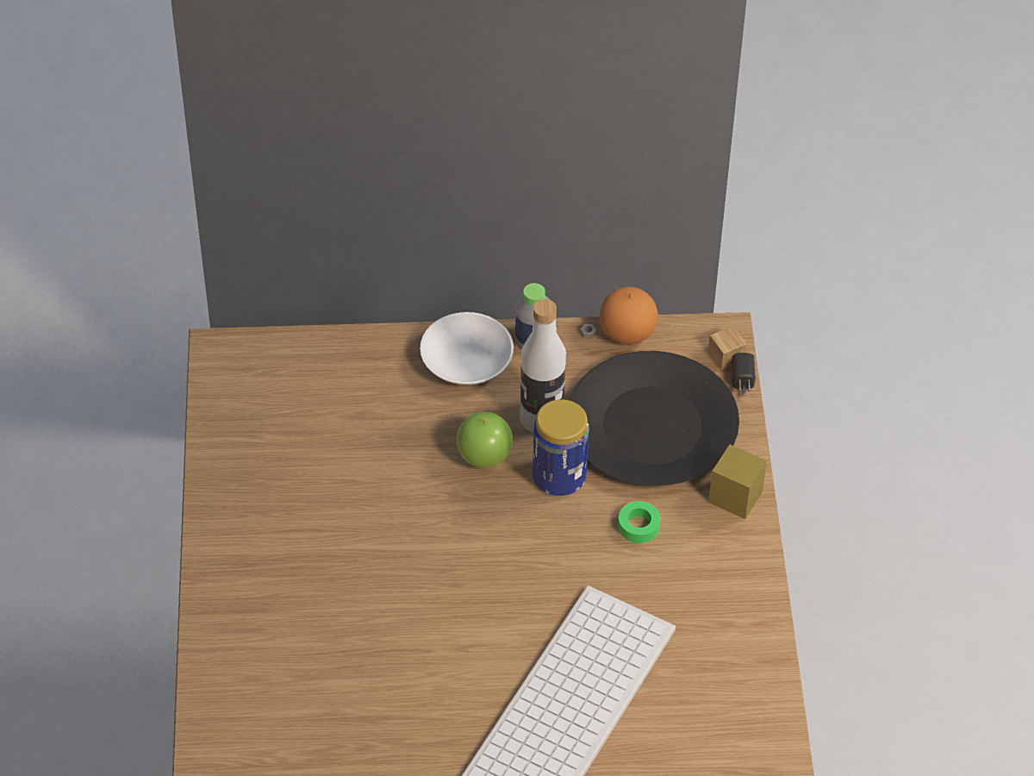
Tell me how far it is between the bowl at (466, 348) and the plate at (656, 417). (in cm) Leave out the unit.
29
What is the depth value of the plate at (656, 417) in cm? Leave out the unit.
367
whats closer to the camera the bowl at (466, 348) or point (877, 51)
bowl at (466, 348)
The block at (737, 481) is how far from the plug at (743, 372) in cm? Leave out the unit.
22
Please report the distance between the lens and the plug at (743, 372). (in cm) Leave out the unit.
368
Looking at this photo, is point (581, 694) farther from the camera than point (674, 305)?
no
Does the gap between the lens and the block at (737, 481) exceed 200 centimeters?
yes
